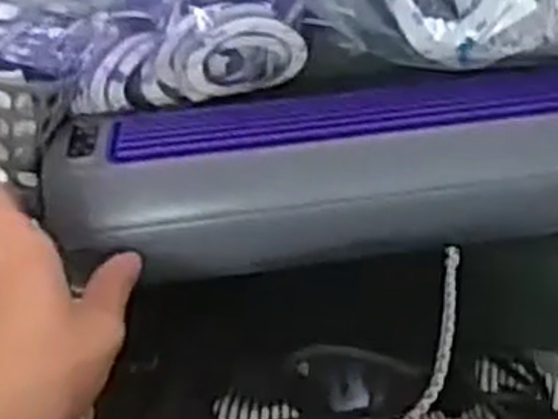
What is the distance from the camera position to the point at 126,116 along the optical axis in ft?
1.79

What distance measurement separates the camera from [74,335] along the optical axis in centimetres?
42.3

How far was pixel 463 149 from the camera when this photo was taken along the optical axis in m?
0.52

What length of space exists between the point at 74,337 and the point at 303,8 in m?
0.20

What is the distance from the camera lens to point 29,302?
42.2cm

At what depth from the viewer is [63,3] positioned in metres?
0.54

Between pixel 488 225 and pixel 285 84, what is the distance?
133 mm

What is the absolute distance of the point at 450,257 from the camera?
0.49m

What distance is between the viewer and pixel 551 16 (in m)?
0.50

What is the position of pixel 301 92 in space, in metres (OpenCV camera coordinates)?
(0.013, -0.063, 0.562)

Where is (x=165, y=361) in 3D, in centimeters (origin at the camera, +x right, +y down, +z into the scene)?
(-5.7, 8.0, 55.6)

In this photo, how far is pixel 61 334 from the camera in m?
0.42

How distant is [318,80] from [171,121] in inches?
3.19

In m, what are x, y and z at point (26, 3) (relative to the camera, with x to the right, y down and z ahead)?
(-0.120, -0.100, 0.534)

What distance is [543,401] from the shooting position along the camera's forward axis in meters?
0.48
